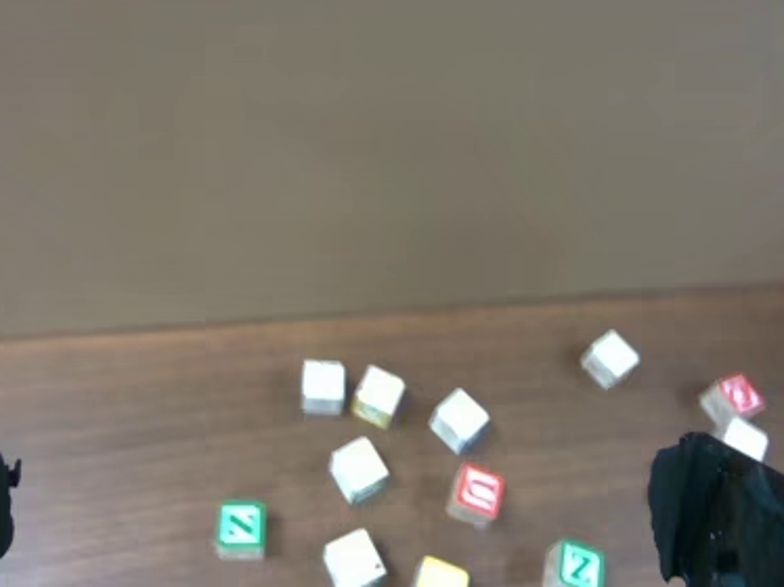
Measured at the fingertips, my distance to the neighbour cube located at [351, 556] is 40.2 cm.
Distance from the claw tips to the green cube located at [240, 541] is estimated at 40.2 cm.
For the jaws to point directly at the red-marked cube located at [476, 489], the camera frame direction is down.
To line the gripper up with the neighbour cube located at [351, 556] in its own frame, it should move 0.8 cm to the right and 32.3 cm down.
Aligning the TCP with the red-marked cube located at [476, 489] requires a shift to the right.
